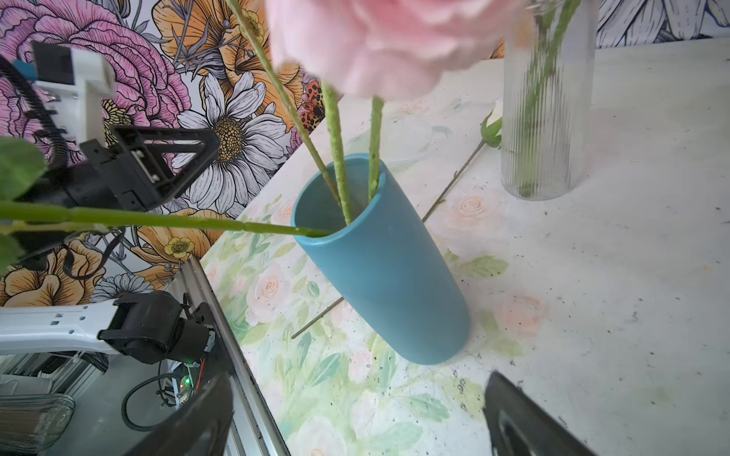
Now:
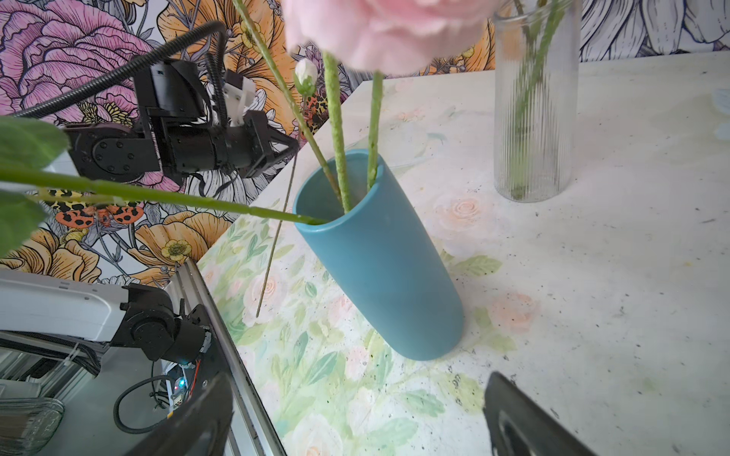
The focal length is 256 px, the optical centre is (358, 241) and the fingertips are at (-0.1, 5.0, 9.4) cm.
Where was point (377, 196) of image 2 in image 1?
[379, 207]
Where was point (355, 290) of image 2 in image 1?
[357, 300]
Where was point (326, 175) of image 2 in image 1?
[326, 181]
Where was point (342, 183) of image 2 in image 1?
[342, 192]
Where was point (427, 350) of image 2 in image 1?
[431, 354]
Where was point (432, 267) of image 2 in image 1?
[436, 273]
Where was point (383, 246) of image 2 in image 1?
[386, 258]
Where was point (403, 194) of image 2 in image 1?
[406, 201]
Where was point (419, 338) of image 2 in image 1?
[423, 342]
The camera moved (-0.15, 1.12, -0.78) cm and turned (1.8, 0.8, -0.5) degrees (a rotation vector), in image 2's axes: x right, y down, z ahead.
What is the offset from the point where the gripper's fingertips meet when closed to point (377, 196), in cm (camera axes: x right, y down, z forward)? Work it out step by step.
Same point in image 1: (379, 207)
Lens distortion: small
With the camera's turn undone = (379, 207) rotated by (-1.8, -0.8, 0.5) degrees = (376, 215)
Disparity in y = 215 - 196 = 19 px
Pixels from centre = 215 - 241 = -26 px
Depth = (focal length × move down - pixels from centre × move ahead) / disparity = (256 × 1.12 - (-26) × (-0.78)) / 19 = (286.72 - 20.28) / 19 = 266.44 / 19 = 14.0 cm
Right of the camera ≈ 1.1 cm
Down from the camera ≈ -2.3 cm
From the fingertips = (right, down, depth) - fingertips = (1.1, -2.3, 14.0) - (-0.1, 5.0, 9.4) = (1.2, -7.3, 4.6) cm
Between the fingers? no
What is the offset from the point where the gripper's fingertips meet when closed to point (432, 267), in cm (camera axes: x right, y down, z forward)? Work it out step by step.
Same point in image 1: (436, 273)
Lens distortion: small
With the camera's turn undone = (436, 273) rotated by (-1.8, -0.8, 0.5) degrees = (432, 282)
Disparity in y = 282 - 267 = 15 px
Pixels from centre = 282 - 241 = 41 px
Depth = (focal length × move down - pixels from centre × move ahead) / disparity = (256 × 1.12 - 41 × (-0.78)) / 15 = (286.72 - (-31.98)) / 15 = 318.7 / 15 = 21.2 cm
Right of the camera = (x - centre x) × depth / focal length = (432 - 358) × 21.2 / 256 = 6.1 cm
Down from the camera = (y - centre y) × depth / focal length = (267 - 241) × 21.2 / 256 = 2.2 cm
From the fingertips = (right, down, depth) - fingertips = (6.1, 2.2, 21.2) - (-0.1, 5.0, 9.4) = (6.2, -2.8, 11.8) cm
Between the fingers? no
